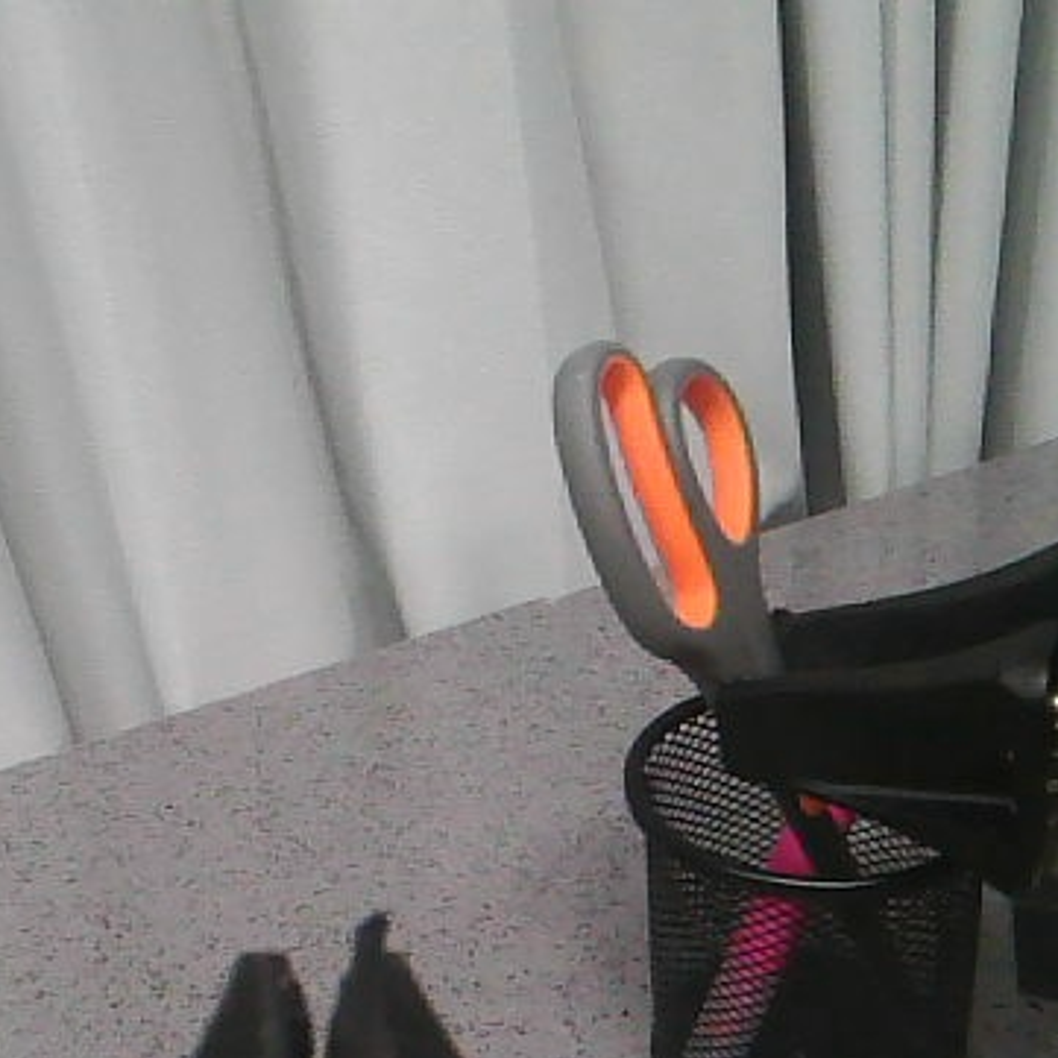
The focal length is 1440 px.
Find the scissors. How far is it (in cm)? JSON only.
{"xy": [625, 411], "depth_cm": 31.2}
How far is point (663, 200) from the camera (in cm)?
63.3
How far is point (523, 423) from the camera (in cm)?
61.0
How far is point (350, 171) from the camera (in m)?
0.551
